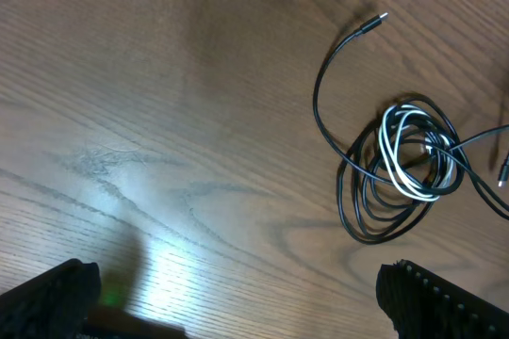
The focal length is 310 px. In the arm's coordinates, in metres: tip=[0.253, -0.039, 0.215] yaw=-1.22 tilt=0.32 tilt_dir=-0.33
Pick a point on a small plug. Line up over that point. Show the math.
Small plug: at (505, 169)
Where the gripper would land: (194, 157)
Error right in the picture ≈ 0.387 m
Error up in the picture ≈ -0.021 m
Picture right, in the arm's axes = (cos(yaw), sin(yaw)) = (cos(-1.22), sin(-1.22)) = (0.344, -0.939)
Picture up, in the arm's axes = (-sin(yaw), cos(yaw)) = (0.939, 0.344)
Move = error right × picture right + error up × picture up = 0.387 × (0.344, -0.939) + (-0.021) × (0.939, 0.344) = (0.113, -0.371) m
Goal = tip + move = (0.253, -0.039) + (0.113, -0.371) = (0.366, -0.410) m
Length of the move = √(0.113² + (-0.371)²) = 0.388 m
Lined up before moving (within 0.02 m)? 0.388 ≥ 0.02, so no
